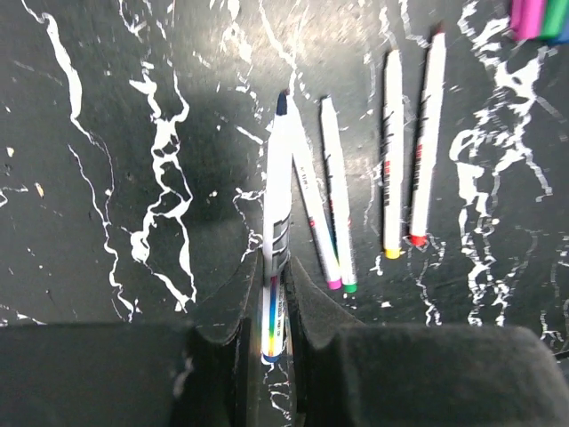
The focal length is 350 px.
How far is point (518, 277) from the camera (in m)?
0.269
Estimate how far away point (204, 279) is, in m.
0.230
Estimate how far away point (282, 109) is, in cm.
11.0
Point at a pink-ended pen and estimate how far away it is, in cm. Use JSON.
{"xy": [528, 30], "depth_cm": 19.7}
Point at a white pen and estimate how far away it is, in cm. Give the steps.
Pixel: (431, 101)
Edge pixels: (416, 245), (440, 26)
Span in pixels = sqrt((440 - 416)**2 + (245 - 26)**2) = 220 px
Real span ~ 13.2 cm
Depth = focal length * real span / span in pixels = 350 * 13.2 / 220 = 21.0 cm
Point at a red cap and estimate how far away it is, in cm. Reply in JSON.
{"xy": [418, 240], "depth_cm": 23.3}
